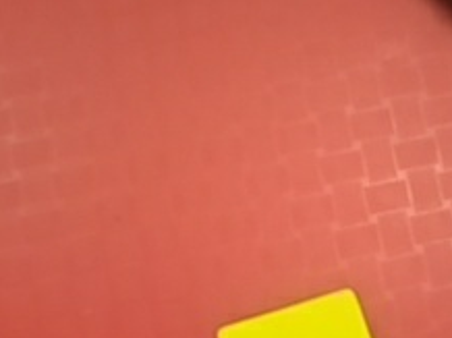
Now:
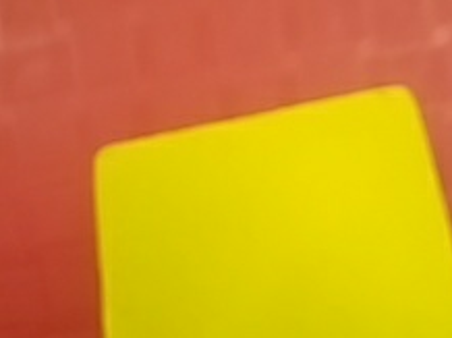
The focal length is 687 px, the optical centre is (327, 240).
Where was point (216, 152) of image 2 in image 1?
out of view
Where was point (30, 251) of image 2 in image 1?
out of view
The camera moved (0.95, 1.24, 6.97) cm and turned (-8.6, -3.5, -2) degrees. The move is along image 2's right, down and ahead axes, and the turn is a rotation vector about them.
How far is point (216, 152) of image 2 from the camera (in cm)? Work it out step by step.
In image 1: out of view, so can't triangulate
Depth ≈ 7.0 cm
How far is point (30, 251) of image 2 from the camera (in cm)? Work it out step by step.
In image 1: out of view, so can't triangulate
Depth ≈ 7.7 cm
